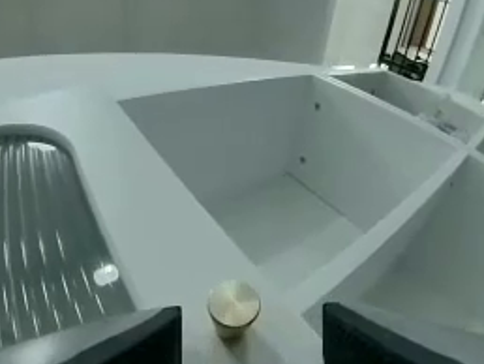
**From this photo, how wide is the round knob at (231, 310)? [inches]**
approx. 0.8 in

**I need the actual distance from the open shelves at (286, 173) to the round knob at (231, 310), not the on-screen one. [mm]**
approx. 598 mm

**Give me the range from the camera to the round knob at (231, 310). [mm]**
approx. 107 mm

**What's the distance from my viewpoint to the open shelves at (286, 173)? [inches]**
approx. 27.4 in

